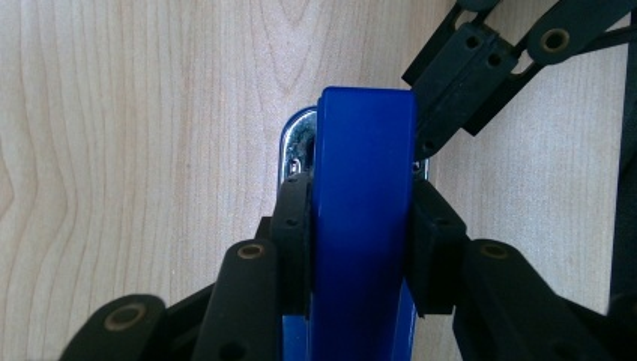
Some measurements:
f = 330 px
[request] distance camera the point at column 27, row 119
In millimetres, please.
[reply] 140 millimetres
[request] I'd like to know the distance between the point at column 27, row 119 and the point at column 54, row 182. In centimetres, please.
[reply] 3.0 centimetres
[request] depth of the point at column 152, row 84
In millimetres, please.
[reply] 137 millimetres
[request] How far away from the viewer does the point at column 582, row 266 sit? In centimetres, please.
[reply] 12.8 centimetres
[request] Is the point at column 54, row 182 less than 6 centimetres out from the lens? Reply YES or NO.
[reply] NO
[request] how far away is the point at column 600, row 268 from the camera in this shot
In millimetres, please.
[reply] 128 millimetres
